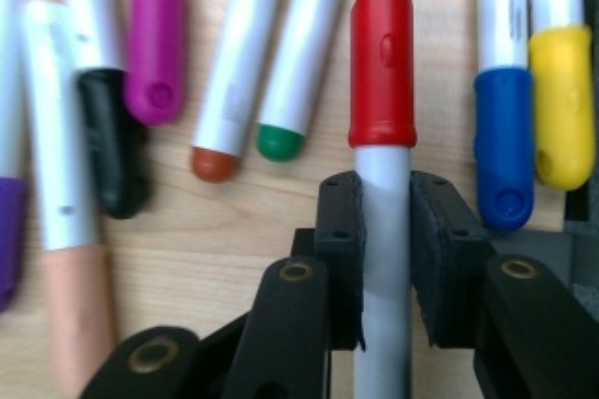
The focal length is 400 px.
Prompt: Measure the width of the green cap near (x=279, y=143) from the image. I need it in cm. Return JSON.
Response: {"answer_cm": 1.3}

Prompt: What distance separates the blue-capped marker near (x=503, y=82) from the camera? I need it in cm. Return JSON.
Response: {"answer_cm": 11.6}

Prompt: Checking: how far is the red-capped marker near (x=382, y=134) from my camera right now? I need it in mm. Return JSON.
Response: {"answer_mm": 91}

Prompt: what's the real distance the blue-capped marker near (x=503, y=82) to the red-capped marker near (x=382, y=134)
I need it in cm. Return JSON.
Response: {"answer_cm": 4.8}

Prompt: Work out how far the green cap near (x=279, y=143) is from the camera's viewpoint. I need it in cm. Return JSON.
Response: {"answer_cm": 12.4}

